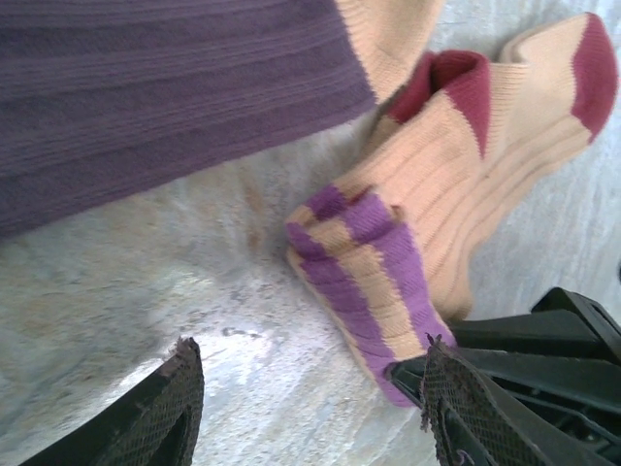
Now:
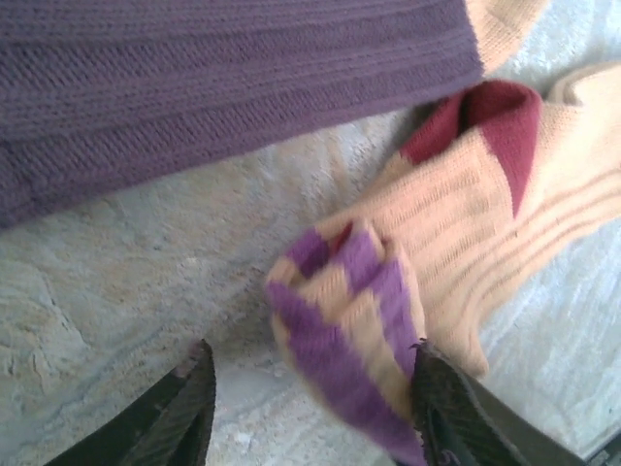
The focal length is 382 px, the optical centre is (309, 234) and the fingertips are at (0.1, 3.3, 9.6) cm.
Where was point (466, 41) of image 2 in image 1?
[355, 75]
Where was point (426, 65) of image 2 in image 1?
[320, 98]
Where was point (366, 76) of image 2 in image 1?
[261, 112]
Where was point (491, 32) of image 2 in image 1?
[381, 65]
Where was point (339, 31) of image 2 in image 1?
[231, 75]
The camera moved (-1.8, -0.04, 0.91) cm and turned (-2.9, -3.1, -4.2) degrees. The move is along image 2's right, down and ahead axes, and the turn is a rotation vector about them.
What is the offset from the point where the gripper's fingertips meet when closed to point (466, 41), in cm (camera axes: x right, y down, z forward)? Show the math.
Match in image 1: (355, 75)
Lens distortion: small
Without the rotation = (355, 75) rotated by (2.9, 3.1, 4.2) degrees = (390, 55)
Parallax in x = 390 - 466 = -76 px
Pixels from centre = 390 - 309 = 81 px
Depth = (focal length * move right - pixels from centre * move ahead) / parallax = (382 * (-1.8) - 81 * 0.91) / (-76) = (-687.6 - 73.71) / (-76) = -761.31 / (-76) = 10.0 cm
Right of the camera = (x - centre x) * depth / focal length = (466 - 309) * 10.0 / 382 = 4.1 cm
Down from the camera = (y - centre y) * depth / focal length = (41 - 234) * 10.0 / 382 = -5.1 cm
From the fingertips = (right, down, depth) - fingertips = (4.1, -5.1, 10.0) - (0.1, 3.3, 9.6) = (4.0, -8.4, 0.4) cm
Between the fingers? no
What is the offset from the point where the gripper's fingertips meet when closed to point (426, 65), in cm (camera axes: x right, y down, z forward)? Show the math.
Match in image 1: (320, 98)
Lens distortion: small
Without the rotation = (320, 98) rotated by (2.9, 3.1, 4.2) degrees = (352, 77)
Parallax in x = 352 - 426 = -74 px
Pixels from centre = 352 - 309 = 43 px
Depth = (focal length * move right - pixels from centre * move ahead) / parallax = (382 * (-1.8) - 43 * 0.91) / (-74) = (-687.6 - 39.13) / (-74) = -726.73 / (-74) = 9.8 cm
Right of the camera = (x - centre x) * depth / focal length = (426 - 309) * 9.8 / 382 = 3.0 cm
Down from the camera = (y - centre y) * depth / focal length = (65 - 234) * 9.8 / 382 = -4.3 cm
From the fingertips = (right, down, depth) - fingertips = (3.0, -4.3, 9.8) - (0.1, 3.3, 9.6) = (2.9, -7.6, 0.2) cm
Between the fingers? no
